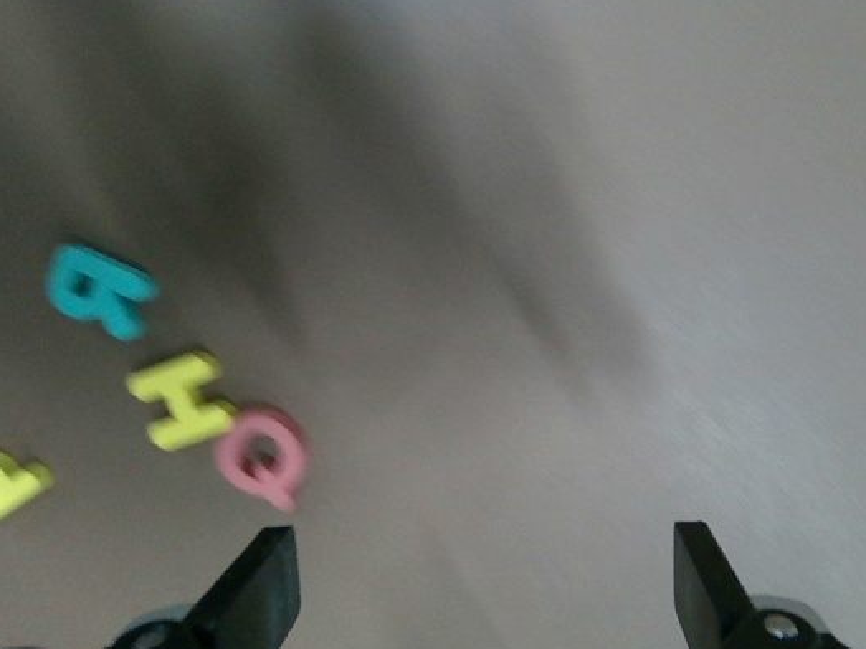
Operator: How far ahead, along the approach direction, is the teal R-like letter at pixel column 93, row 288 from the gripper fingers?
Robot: around 0.083 m
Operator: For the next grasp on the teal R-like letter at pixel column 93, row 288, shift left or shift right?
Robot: left
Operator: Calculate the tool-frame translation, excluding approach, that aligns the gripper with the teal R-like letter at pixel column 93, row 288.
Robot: 0.153 m to the left / 0.055 m up
